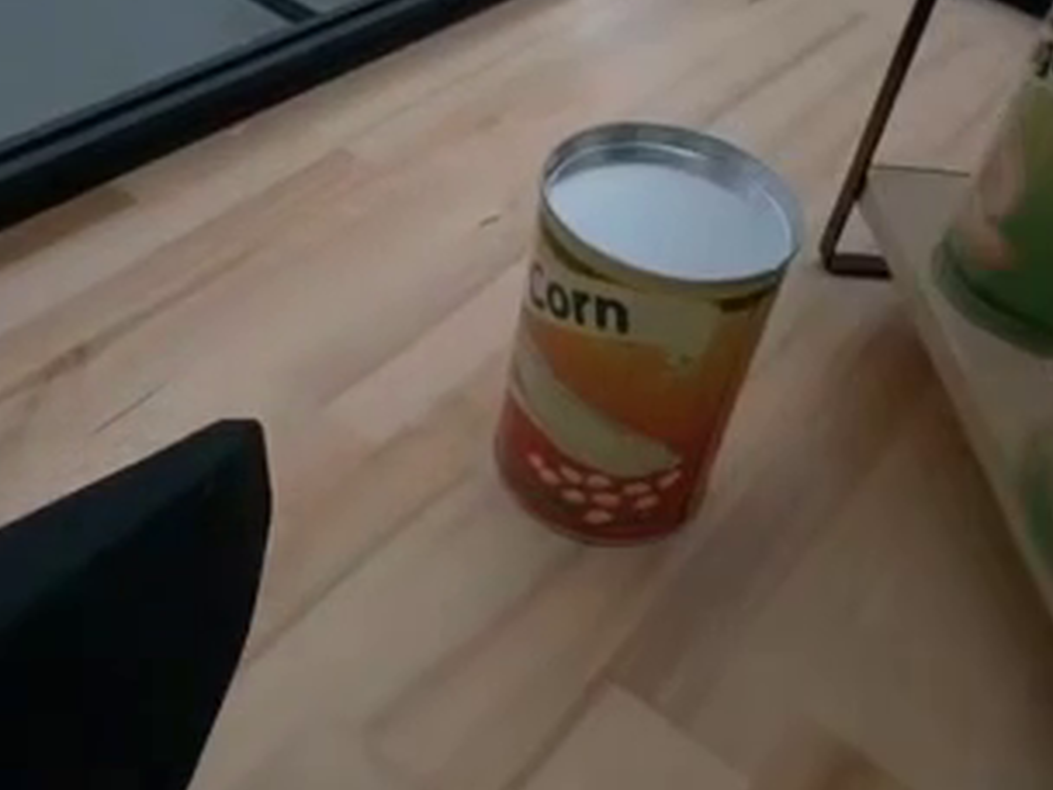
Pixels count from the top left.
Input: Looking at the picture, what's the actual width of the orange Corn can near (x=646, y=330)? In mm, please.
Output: about 60 millimeters
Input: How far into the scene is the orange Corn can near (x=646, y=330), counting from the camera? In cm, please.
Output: about 27.1 centimeters
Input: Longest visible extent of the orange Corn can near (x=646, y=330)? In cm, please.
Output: about 11.8 centimeters
